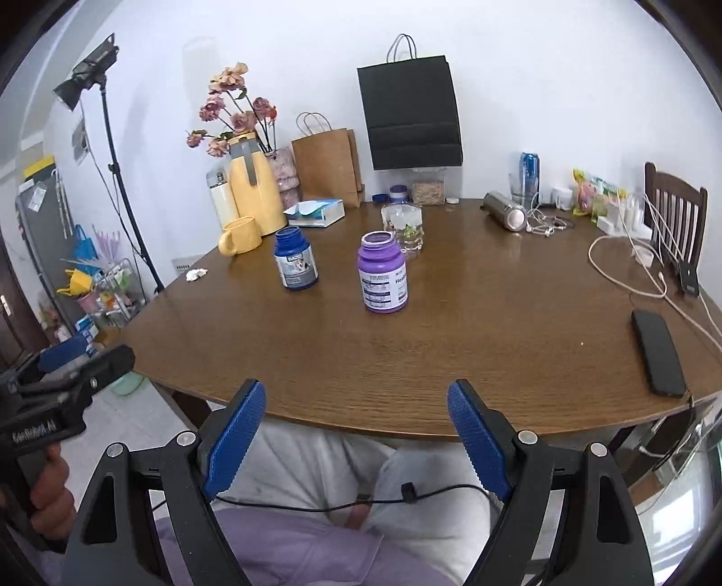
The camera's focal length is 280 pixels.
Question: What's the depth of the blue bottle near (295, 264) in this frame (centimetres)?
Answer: 42.7 cm

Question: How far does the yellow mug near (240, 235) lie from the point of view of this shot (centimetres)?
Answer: 63.9 cm

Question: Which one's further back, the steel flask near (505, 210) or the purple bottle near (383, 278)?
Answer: the steel flask

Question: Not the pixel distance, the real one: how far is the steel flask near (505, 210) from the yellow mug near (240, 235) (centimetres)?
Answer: 63.0 cm

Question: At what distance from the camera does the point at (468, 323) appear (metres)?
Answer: 0.325 m

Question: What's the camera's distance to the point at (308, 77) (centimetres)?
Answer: 65.7 cm

